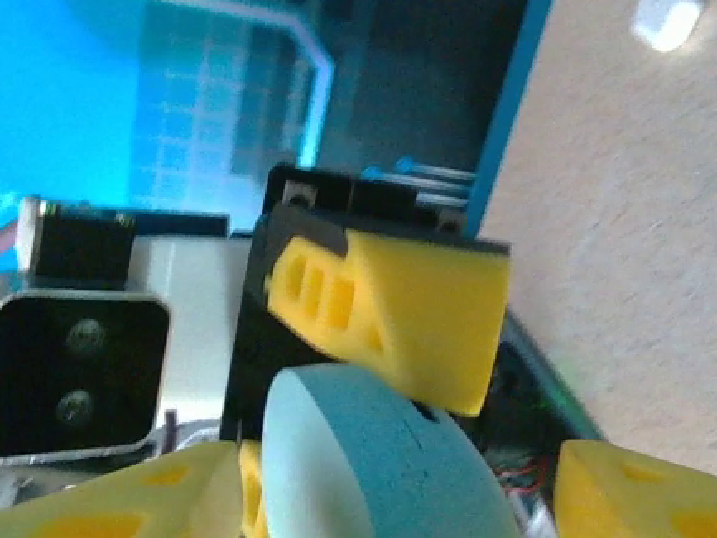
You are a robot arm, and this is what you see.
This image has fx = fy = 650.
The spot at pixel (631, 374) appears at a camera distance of 0.485 m.
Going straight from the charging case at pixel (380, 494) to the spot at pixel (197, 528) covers 0.023 m.
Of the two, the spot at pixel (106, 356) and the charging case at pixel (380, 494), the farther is the spot at pixel (106, 356).
